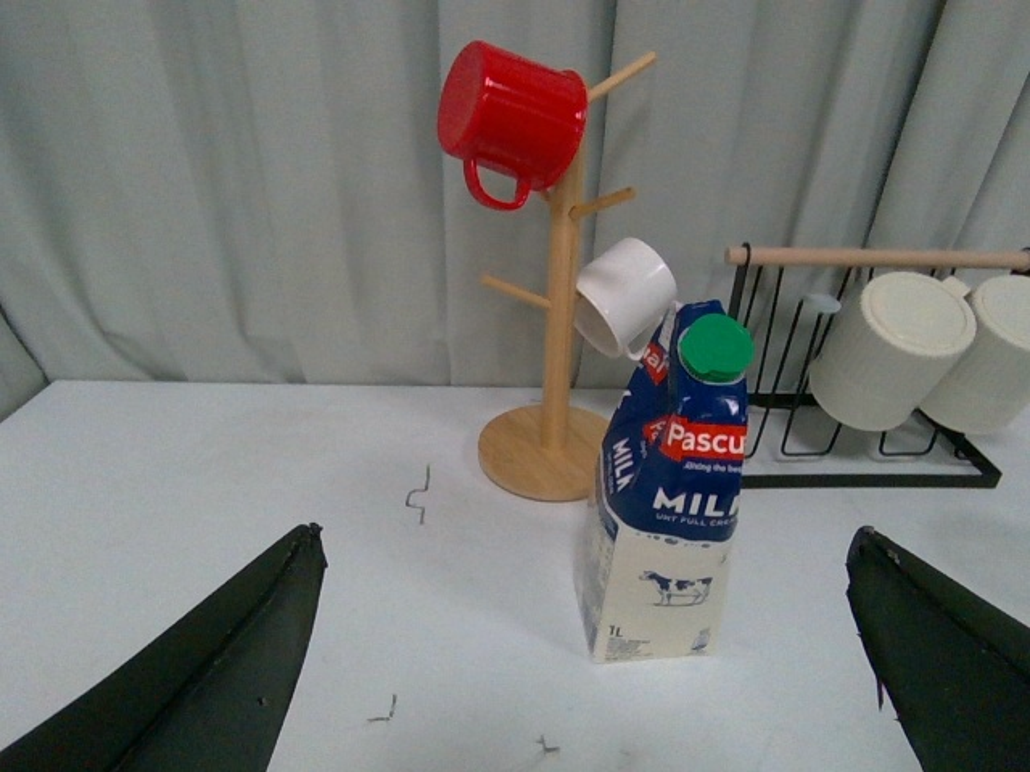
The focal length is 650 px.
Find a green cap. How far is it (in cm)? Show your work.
Pixel: (716, 349)
Edge pixels: (687, 328), (744, 370)
Apparent size = √((744 − 687)² + (370 − 328)²) = 71 px
Actual size ≈ 3.0 cm
Distance from the camera = focal length × actual size ÷ apparent size = 650 × 3.0 ÷ 71 = 27.5 cm
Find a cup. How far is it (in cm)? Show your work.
Pixel: (512, 113)
Edge pixels: (482, 203), (529, 61)
Apparent size = √((529 − 482)² + (203 − 61)²) = 150 px
Actual size ≈ 8.3 cm
Distance from the camera = focal length × actual size ÷ apparent size = 650 × 8.3 ÷ 150 = 36.0 cm
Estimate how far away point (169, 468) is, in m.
0.526
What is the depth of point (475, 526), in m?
0.471
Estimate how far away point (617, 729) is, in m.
0.338
